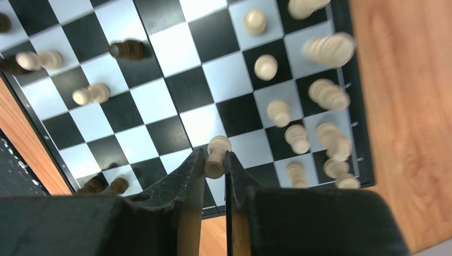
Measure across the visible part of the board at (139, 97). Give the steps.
Physical span ≈ 29.1 cm
Opposite edges: (17, 97), (362, 97)
Span in pixels = 362 - 17 = 345 px
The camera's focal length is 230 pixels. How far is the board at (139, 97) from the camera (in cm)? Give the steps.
Distance = focal length * physical span / span in pixels = 230 * 29.1 / 345 = 19.4 cm
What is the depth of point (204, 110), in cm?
18.7
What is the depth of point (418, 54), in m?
0.171
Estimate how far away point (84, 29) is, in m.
0.176
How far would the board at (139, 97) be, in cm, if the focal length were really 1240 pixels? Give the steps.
Distance = focal length * physical span / span in pixels = 1240 * 29.1 / 345 = 104.6 cm
